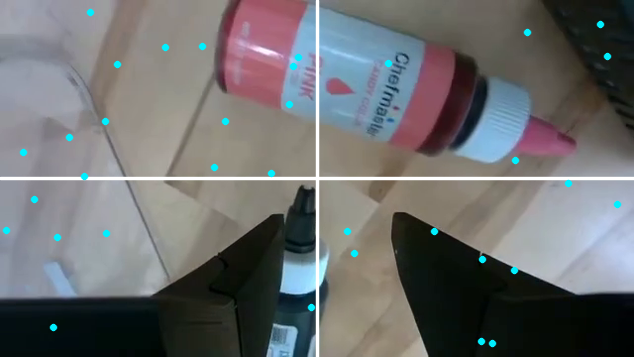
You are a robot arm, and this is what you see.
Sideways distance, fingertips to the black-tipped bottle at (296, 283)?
1.8 centimetres to the left
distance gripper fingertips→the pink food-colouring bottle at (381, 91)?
4.7 centimetres
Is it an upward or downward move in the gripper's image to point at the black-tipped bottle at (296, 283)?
Down
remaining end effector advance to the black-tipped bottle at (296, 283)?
0.7 centimetres
